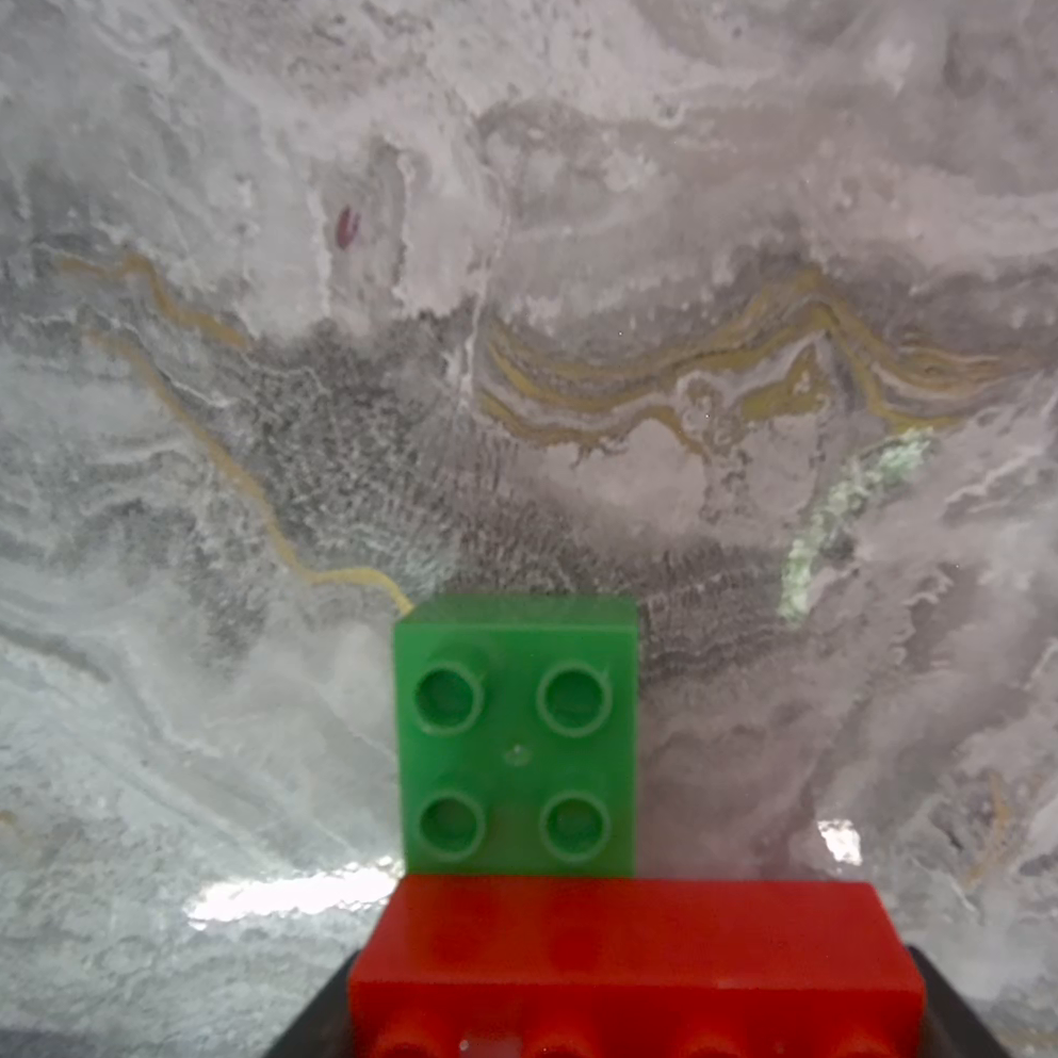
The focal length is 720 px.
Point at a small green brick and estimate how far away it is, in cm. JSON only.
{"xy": [515, 670], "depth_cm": 9.1}
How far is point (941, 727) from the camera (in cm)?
11.5
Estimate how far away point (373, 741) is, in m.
0.115
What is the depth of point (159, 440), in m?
0.107
